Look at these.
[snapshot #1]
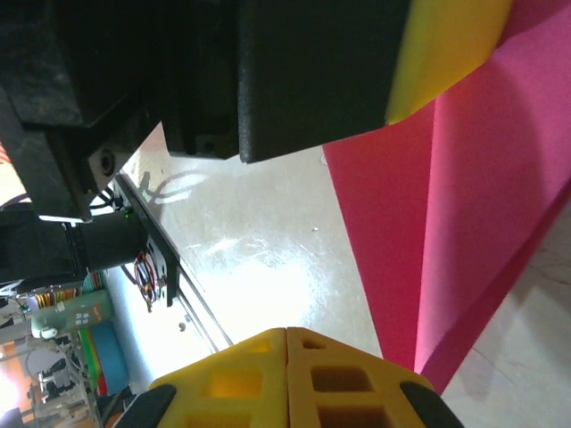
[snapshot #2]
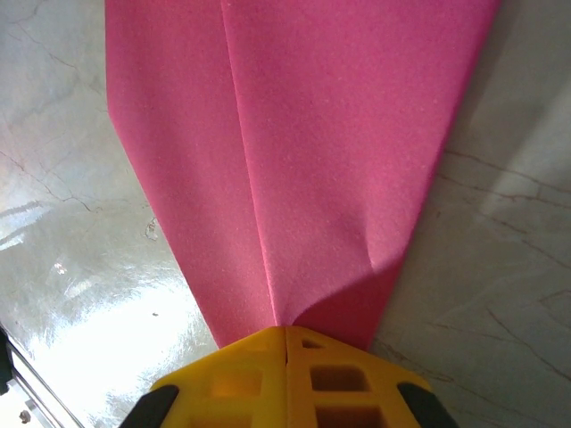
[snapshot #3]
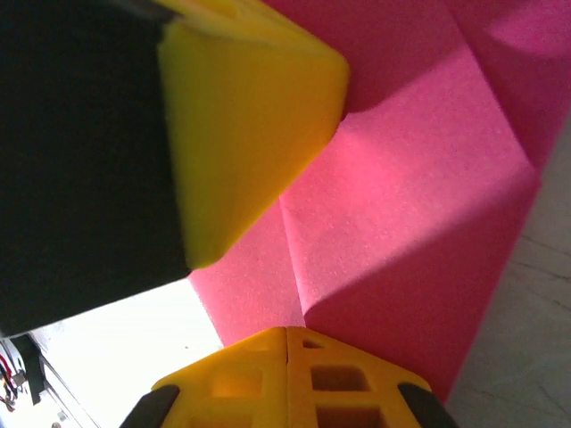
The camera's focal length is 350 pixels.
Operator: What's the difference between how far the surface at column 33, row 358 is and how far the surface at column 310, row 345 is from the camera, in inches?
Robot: 7.6
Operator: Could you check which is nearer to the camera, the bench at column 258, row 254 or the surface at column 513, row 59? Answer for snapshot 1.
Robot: surface at column 513, row 59
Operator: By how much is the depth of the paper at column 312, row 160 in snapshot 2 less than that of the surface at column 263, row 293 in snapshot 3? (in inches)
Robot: 0.9
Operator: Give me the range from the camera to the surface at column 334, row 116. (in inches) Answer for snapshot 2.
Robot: 2.5
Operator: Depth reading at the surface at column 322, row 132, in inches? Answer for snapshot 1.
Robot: 3.2
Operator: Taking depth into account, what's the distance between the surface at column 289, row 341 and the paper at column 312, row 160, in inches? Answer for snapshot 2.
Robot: 1.7
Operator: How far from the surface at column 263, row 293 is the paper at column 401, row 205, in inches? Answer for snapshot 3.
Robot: 1.8
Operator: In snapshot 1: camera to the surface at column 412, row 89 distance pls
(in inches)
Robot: 2.9
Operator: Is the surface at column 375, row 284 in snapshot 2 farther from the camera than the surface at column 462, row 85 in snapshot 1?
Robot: no
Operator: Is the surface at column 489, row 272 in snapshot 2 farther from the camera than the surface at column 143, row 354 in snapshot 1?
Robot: no
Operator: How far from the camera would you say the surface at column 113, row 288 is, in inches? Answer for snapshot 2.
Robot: 5.6
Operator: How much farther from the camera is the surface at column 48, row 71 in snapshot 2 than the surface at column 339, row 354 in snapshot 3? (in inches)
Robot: 1.8
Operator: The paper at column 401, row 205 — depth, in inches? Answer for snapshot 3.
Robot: 2.5
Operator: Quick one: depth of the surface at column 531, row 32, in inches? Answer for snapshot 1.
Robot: 3.2
